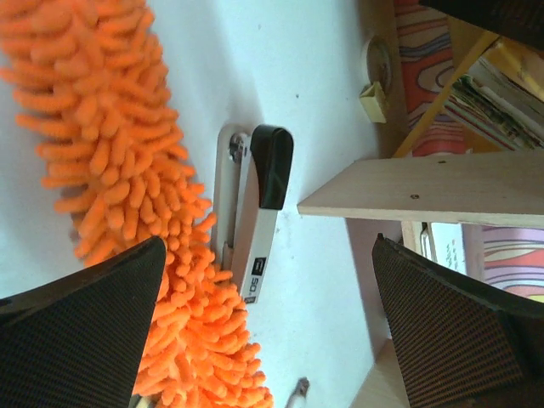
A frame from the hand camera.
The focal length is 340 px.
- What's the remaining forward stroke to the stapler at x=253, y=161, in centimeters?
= 10.7
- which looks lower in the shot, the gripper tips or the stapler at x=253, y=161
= the gripper tips
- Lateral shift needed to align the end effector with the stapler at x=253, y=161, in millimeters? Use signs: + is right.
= -12
